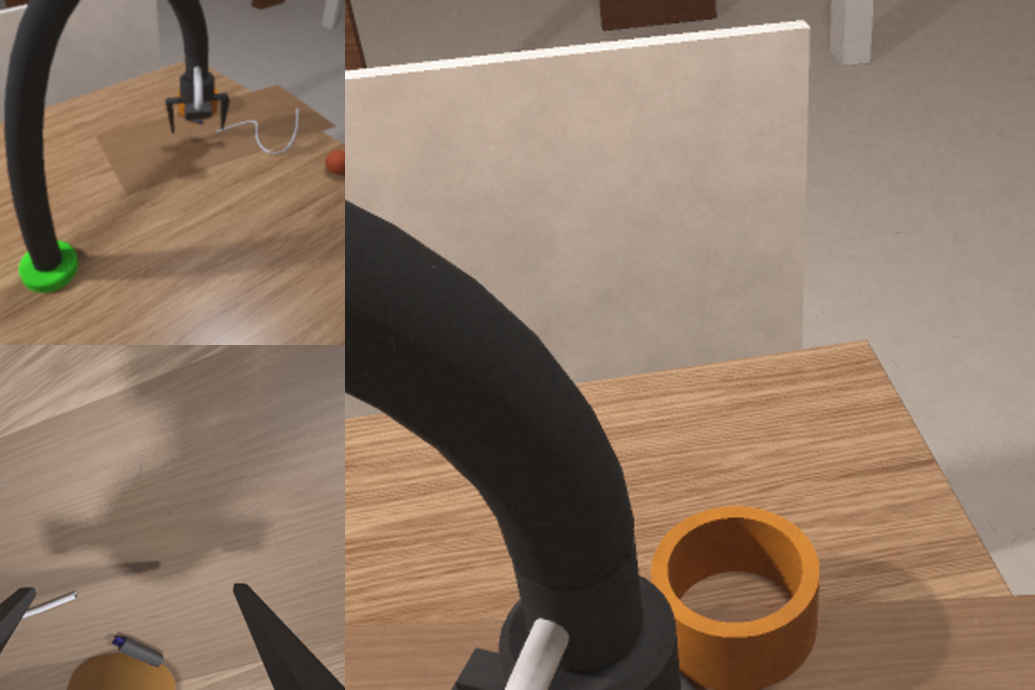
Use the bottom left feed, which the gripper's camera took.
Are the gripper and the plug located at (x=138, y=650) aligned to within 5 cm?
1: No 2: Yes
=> 1: No
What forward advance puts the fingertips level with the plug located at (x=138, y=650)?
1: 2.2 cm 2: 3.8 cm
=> 1: 2.2 cm
